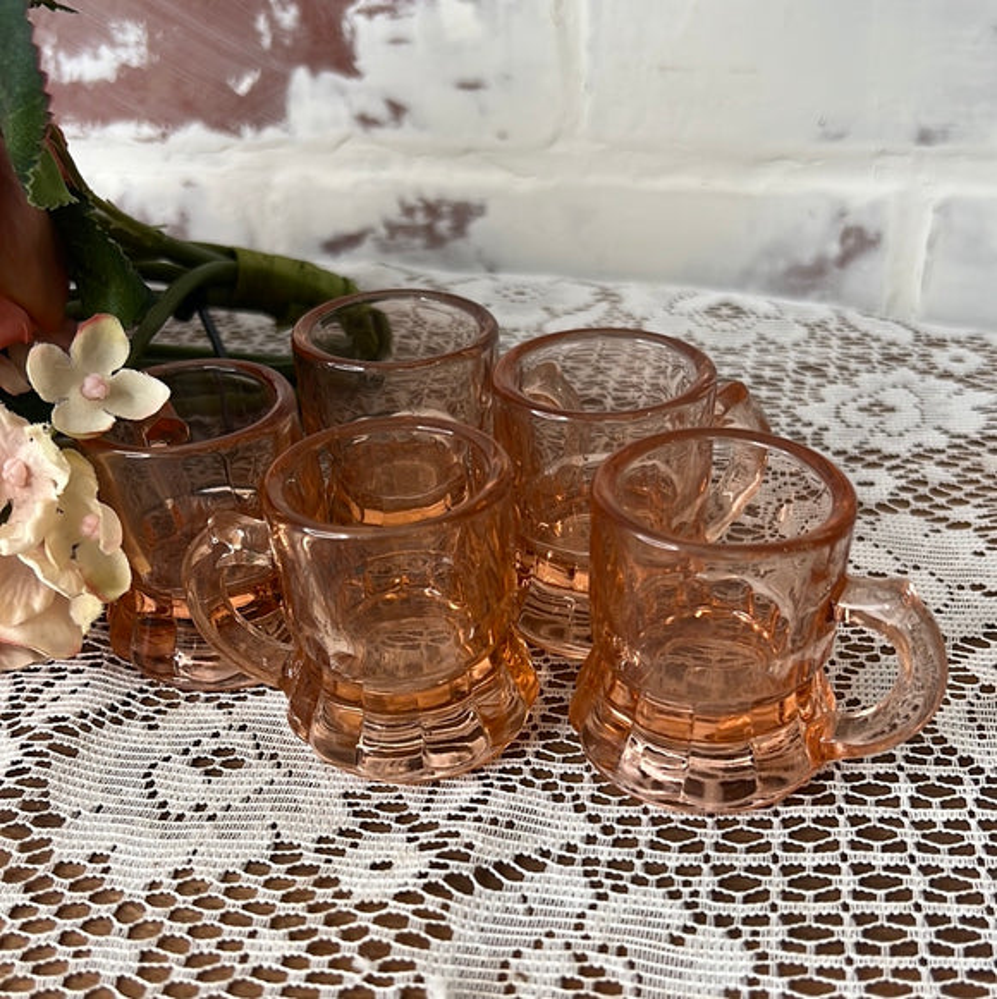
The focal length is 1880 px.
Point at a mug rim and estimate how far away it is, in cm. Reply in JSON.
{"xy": [729, 551], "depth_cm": 27.6}
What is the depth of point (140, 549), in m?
0.325
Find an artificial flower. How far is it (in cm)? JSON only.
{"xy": [88, 535], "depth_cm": 29.6}
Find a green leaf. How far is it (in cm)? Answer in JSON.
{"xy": [100, 269], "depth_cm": 32.3}
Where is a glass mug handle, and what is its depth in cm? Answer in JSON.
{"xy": [219, 602], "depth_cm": 31.1}
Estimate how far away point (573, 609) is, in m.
0.333
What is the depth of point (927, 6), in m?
0.427
